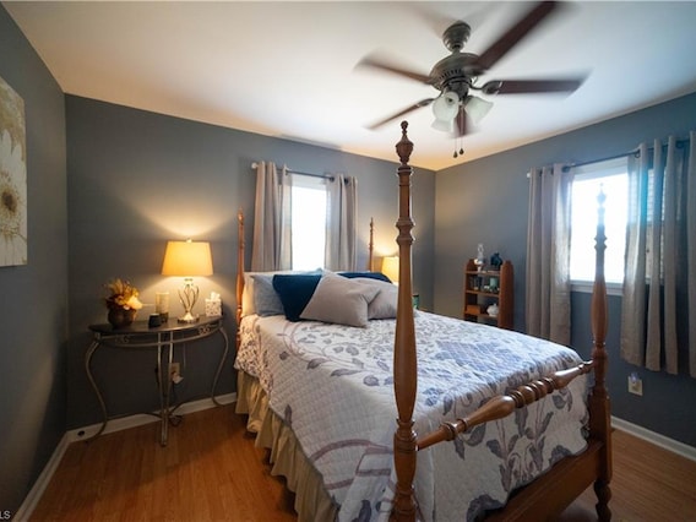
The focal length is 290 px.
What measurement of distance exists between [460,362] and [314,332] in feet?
2.99

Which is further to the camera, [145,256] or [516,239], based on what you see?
[516,239]

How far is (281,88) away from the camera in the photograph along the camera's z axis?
2063 mm

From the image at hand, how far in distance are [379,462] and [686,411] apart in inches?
99.2

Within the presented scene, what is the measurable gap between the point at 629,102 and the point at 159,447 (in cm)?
418

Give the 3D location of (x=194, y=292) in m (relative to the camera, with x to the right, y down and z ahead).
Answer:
(-1.32, 0.27, 2.53)

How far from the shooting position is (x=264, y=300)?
7.76 ft

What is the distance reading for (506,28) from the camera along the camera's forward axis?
1.49 m

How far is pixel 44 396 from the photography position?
1.73 m

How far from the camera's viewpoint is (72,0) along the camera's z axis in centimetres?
136

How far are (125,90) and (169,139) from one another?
426 millimetres

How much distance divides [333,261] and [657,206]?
2643 mm

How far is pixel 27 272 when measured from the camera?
152cm

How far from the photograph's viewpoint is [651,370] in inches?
85.2

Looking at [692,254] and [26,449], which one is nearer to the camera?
[26,449]

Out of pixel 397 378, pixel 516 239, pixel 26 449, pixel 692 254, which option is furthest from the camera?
pixel 516 239

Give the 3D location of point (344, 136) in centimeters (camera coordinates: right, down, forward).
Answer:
(-3, -123, 289)

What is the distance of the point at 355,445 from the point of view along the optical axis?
1.07 metres

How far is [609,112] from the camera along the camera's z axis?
2.31 meters

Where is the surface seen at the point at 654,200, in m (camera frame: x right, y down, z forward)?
(2.21, -0.44, 2.09)

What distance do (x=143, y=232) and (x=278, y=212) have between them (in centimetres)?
111

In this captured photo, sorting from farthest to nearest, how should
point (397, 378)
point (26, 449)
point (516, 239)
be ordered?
point (516, 239) → point (26, 449) → point (397, 378)
